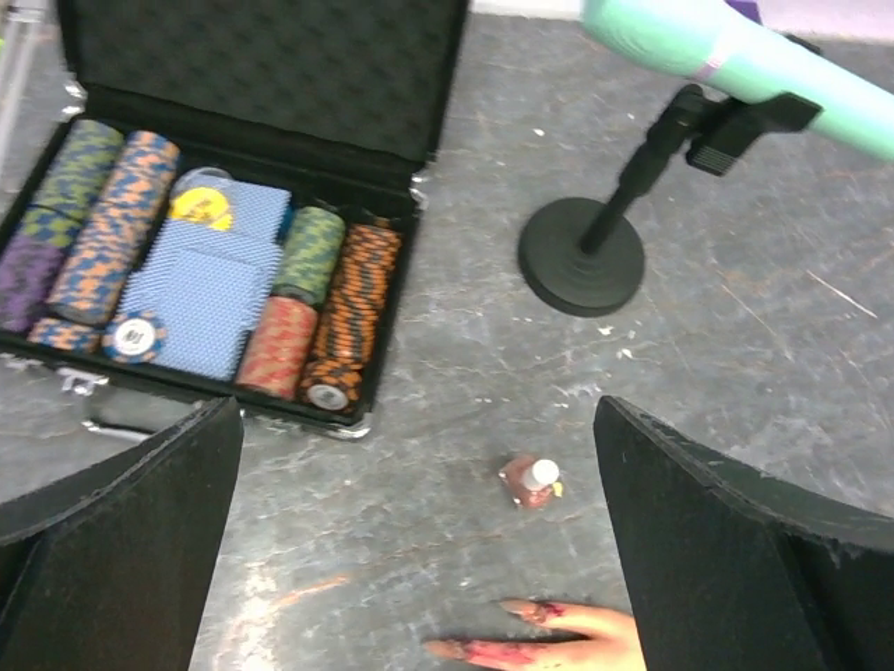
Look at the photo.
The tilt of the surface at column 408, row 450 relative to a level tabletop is 0°.
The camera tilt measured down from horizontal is 67°.
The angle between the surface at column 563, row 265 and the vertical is 84°.
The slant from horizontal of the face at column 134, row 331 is 0°.
